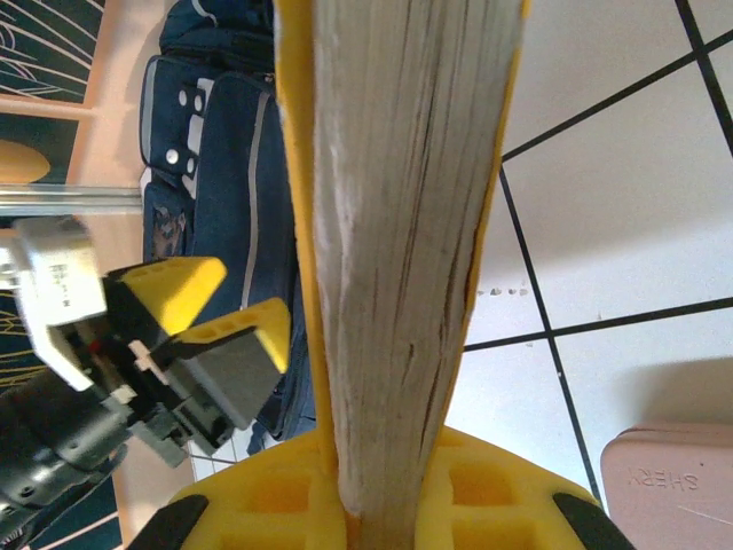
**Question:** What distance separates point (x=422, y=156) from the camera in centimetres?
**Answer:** The camera is 4.9 cm from point (x=422, y=156).

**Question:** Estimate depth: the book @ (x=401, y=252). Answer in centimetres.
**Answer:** Somewhere near 5.1 cm.

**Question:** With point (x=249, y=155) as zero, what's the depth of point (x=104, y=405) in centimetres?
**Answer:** -11.8 cm, approximately.

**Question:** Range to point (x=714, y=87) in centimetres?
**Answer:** It's about 17.9 cm away.

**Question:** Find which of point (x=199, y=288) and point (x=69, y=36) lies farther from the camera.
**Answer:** It's point (x=69, y=36).

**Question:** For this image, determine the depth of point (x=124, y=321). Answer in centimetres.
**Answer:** About 26.7 cm.

